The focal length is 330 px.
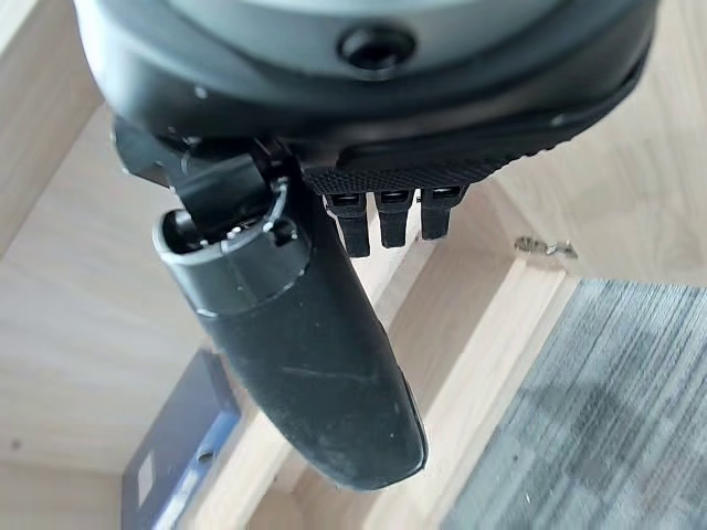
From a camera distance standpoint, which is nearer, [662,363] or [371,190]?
[371,190]

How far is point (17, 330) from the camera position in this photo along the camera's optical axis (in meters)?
0.487

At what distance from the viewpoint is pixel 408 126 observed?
51 mm

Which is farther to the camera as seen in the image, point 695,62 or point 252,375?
point 695,62

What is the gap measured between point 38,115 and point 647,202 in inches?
24.58

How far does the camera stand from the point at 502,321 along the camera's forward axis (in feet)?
2.139

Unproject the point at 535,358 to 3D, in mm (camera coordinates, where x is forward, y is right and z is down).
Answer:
(589, 320, 145)

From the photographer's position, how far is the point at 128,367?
57.2cm

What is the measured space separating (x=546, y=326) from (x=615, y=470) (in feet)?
0.761

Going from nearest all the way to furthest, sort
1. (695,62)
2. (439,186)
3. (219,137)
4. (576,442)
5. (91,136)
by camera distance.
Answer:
(219,137), (439,186), (695,62), (91,136), (576,442)

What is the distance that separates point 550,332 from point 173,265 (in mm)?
718

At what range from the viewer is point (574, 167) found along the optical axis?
0.376 metres

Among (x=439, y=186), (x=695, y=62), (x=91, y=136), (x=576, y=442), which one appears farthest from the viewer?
(x=576, y=442)

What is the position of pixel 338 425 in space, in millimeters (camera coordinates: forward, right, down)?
(80, -3, 36)

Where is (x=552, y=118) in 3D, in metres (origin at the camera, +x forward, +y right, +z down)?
(0.053, 0.031, -0.025)

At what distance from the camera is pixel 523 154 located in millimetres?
61

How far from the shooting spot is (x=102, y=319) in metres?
0.536

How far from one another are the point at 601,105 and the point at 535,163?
403 millimetres

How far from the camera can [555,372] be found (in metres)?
0.611

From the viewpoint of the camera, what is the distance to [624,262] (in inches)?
19.69

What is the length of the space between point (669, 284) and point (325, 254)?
640 millimetres

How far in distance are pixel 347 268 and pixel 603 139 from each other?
1.235 ft

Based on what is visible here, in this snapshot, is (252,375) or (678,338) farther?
(678,338)
